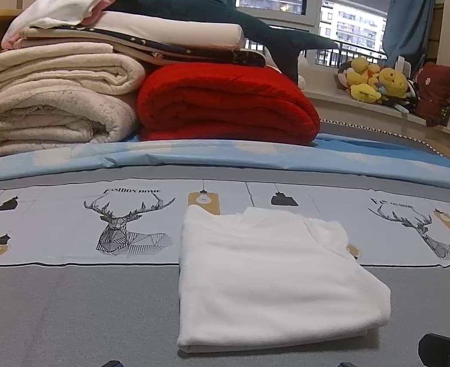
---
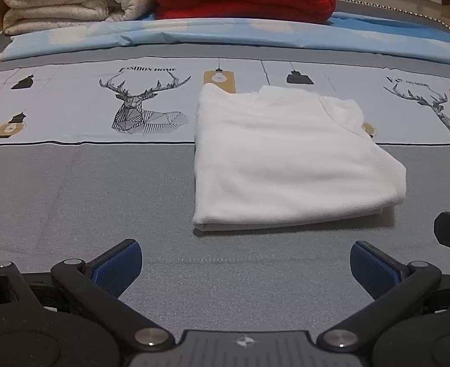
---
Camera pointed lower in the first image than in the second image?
No.
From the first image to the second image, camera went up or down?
Down.
